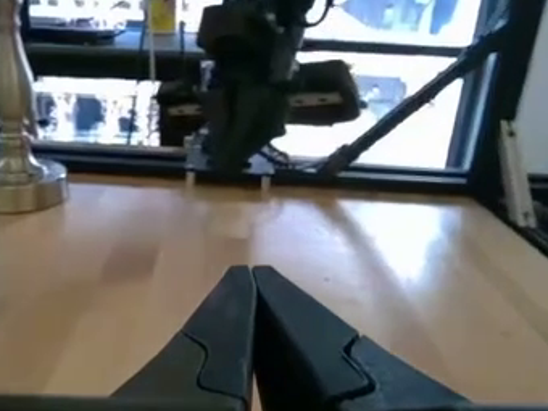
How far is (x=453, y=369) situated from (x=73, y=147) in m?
0.623

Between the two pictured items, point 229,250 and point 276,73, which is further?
point 229,250

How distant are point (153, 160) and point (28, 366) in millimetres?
470

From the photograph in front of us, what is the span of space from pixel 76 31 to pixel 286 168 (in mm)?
646

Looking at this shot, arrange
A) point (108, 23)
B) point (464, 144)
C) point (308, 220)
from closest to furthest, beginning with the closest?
point (308, 220)
point (464, 144)
point (108, 23)

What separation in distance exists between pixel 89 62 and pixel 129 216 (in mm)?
583

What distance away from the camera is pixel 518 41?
2.370ft

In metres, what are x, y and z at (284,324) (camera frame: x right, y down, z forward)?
(0.001, 0.018, 0.080)

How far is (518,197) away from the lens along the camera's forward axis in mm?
725

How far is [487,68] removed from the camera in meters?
0.755

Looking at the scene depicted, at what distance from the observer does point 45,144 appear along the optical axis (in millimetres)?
788

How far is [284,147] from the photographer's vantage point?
0.850 metres

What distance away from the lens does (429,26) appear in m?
3.361

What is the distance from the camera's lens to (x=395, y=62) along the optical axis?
137.95 inches

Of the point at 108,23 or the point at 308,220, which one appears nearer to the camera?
the point at 308,220

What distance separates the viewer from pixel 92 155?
776 mm

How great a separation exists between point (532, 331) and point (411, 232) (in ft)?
0.658

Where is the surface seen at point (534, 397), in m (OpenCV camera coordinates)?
(0.176, 0.132, 0.391)

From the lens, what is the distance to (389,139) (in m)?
0.898

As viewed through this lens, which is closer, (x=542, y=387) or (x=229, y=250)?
(x=542, y=387)

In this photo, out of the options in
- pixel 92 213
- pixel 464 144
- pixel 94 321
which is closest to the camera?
pixel 94 321

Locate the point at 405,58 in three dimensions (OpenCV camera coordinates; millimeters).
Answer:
(820, -940, 3502)

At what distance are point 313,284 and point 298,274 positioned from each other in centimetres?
2.0
